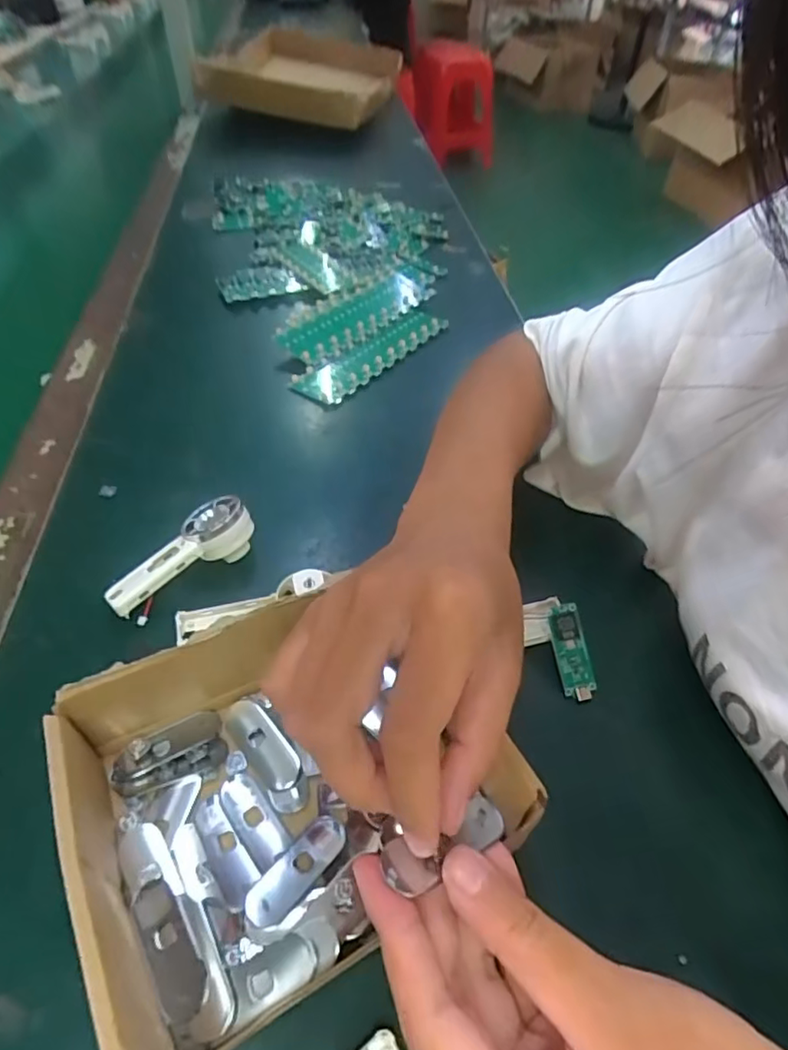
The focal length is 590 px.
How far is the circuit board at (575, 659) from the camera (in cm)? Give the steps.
Opposite edges: (558, 604), (583, 702)
Actual span: about 5.6 cm
Apparent span = sqrt((583 - 558)^2 + (702 - 604)^2) = 101 px
Depth = focal length * actual span / apparent span = 590 * 5.6 / 101 = 32.7 cm
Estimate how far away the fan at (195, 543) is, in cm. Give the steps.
Opposite edges: (104, 595), (252, 518)
Actual span: about 9.9 cm
Apparent span = sqrt((252 - 104)^2 + (595 - 518)^2) = 167 px
Depth = focal length * actual span / apparent span = 590 * 9.9 / 167 = 35.0 cm
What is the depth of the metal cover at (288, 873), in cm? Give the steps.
Opposite edges: (341, 824), (249, 923)
Actual span: about 5.8 cm
Apparent span = sqrt((341 - 249)^2 + (923 - 824)^2) = 135 px
Depth = focal length * actual span / apparent span = 590 * 5.8 / 135 = 25.3 cm
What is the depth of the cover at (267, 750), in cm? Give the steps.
Opposite edges: (232, 704), (293, 785)
Actual span: about 5.0 cm
Apparent span = sqrt((293 - 232)^2 + (785 - 704)^2) = 101 px
Depth = focal length * actual span / apparent span = 590 * 5.0 / 101 = 29.2 cm
